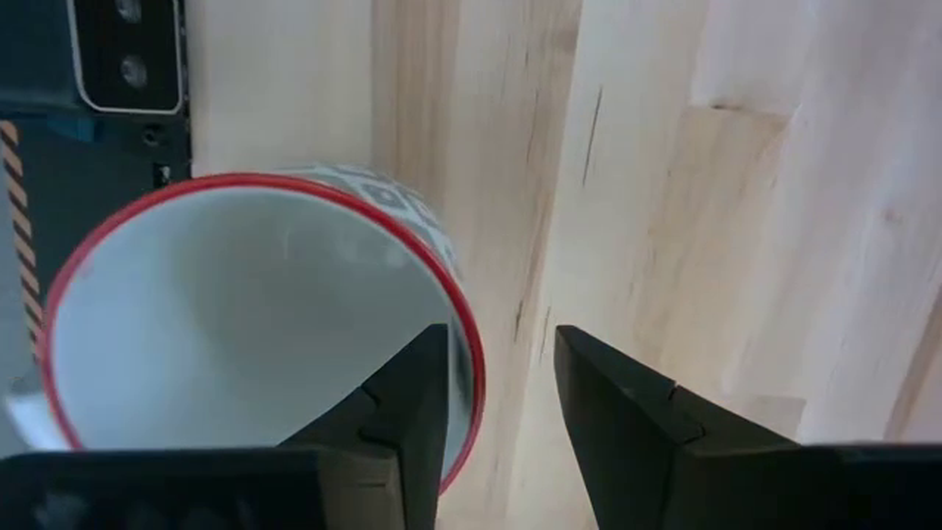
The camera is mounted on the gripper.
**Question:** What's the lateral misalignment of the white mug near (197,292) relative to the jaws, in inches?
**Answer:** Probably 3.2in to the left.

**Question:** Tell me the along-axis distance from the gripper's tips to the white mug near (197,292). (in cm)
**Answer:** The white mug near (197,292) is 1.7cm ahead.

